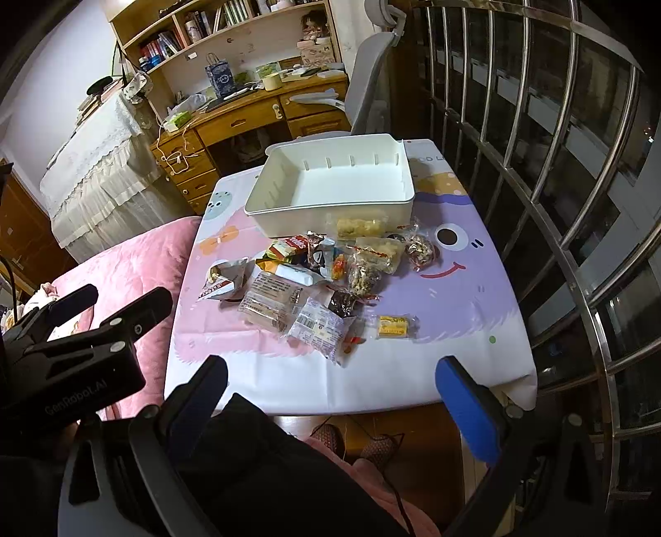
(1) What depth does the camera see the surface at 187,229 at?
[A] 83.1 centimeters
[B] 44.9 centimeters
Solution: A
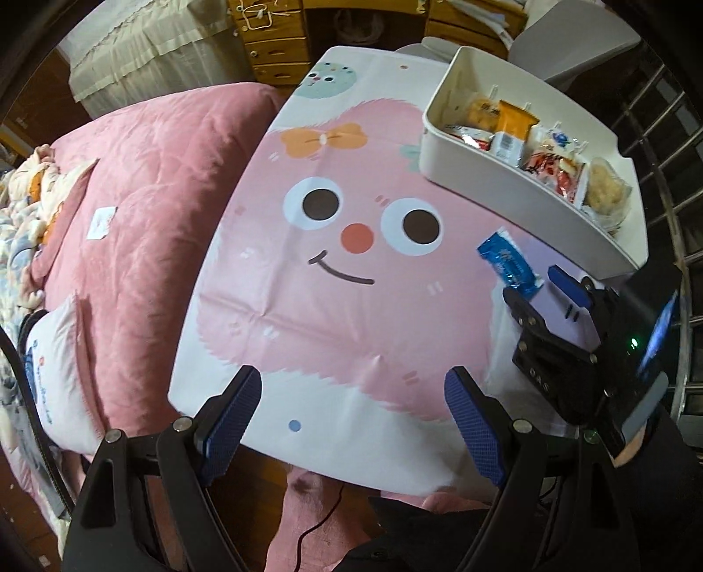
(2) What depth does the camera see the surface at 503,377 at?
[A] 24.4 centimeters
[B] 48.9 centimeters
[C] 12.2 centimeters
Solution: A
